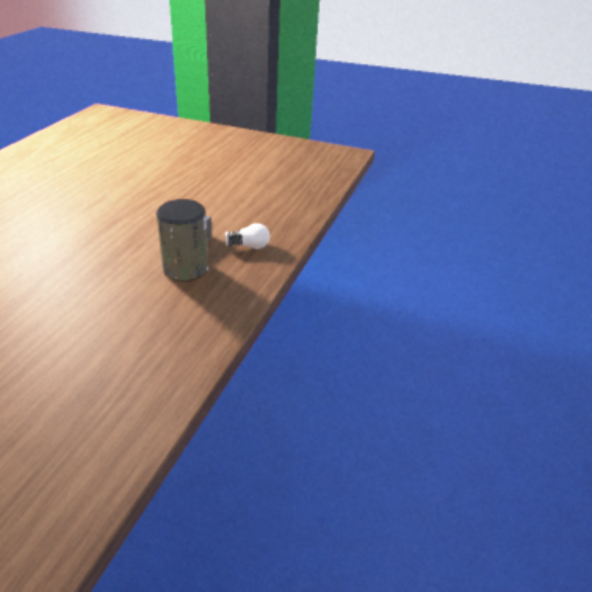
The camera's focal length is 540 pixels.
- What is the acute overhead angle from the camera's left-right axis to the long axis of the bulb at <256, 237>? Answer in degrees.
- 15 degrees.
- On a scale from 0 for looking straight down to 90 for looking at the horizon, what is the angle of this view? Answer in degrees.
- 52 degrees.
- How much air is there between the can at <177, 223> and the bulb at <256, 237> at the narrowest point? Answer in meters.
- 0.044 metres.
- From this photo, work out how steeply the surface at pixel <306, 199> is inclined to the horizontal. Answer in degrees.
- 0 degrees.
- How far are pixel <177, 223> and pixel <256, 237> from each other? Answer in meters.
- 0.162 metres.
